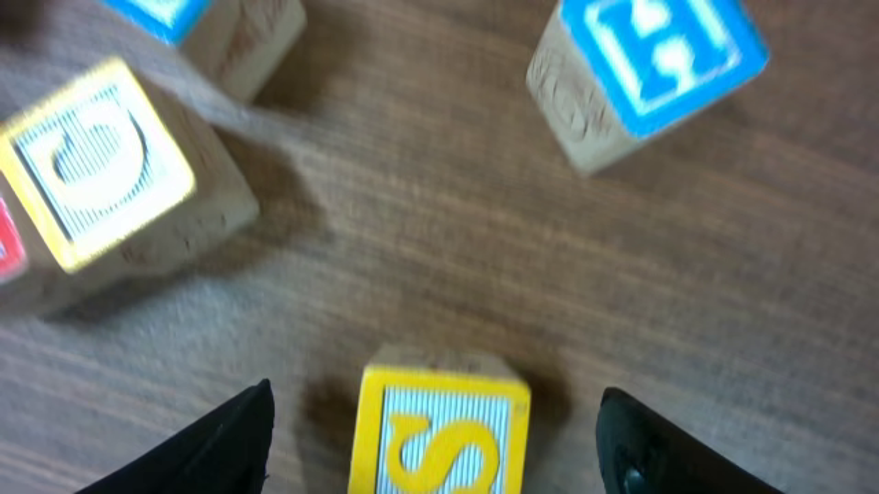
To grab the blue-faced cube at pixel 639,61, do I steer left or right?
A) left B) right
B
Quick one: depth of the blue-faced cube at pixel 639,61?
A) 5 cm B) 8 cm C) 13 cm
B
State the up/down offset of the blue-faced cube at pixel 639,61 from the gripper's pointing line in the end effector's frame.
A) 7 cm down B) 7 cm up
B
